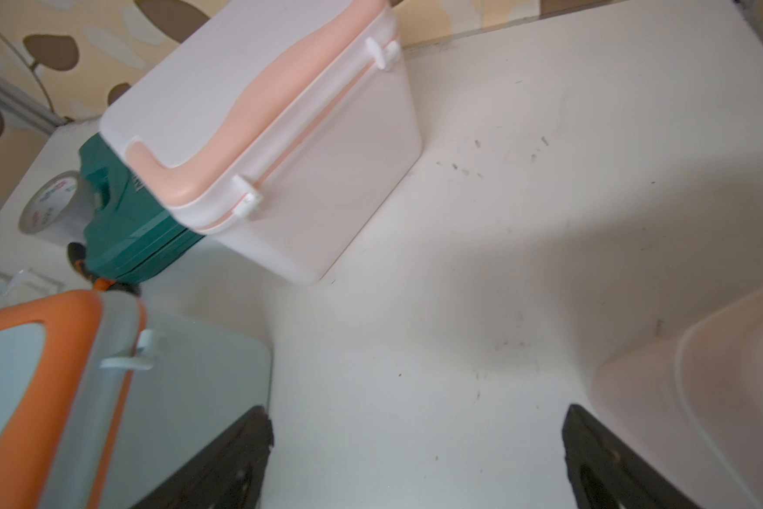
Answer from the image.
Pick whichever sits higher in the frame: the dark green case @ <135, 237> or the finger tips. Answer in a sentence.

In the frame, the dark green case @ <135, 237> appears higher than the finger tips.

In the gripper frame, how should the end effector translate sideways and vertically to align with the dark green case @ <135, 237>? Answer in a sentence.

Go 306 mm left and 38 mm down.

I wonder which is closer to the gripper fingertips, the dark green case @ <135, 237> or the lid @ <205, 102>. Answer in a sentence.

The lid, it's closer.

